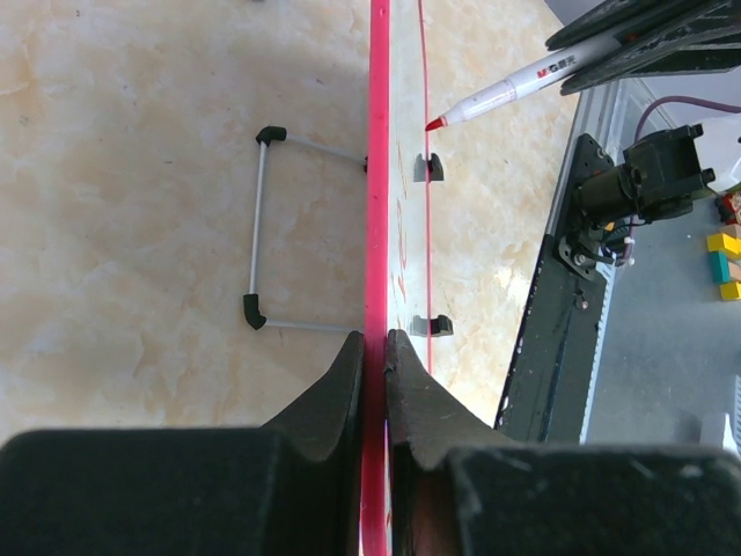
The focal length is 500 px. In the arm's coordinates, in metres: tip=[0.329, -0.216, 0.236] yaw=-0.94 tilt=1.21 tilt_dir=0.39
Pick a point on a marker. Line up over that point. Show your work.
Marker: pixel (544, 72)
Spot straight below the gripper: (201, 384)
Gap right in the picture ~ 0.059 m
Gap up in the picture ~ 0.102 m
Picture right, in the arm's axes = (cos(yaw), sin(yaw)) = (cos(-0.94), sin(-0.94)) = (0.590, -0.808)
Picture up, in the arm's axes = (-sin(yaw), cos(yaw)) = (0.808, 0.590)
Move = gap right * picture right + gap up * picture up = 0.059 * (0.590, -0.808) + 0.102 * (0.808, 0.590) = (0.117, 0.013) m
Target = tip + move = (0.329, -0.216) + (0.117, 0.013) = (0.446, -0.203) m
Distance to move = sqrt(0.117**2 + 0.013**2) = 0.118 m
Lined up before moving (within 0.02 m)? 0.118 >= 0.02, so no
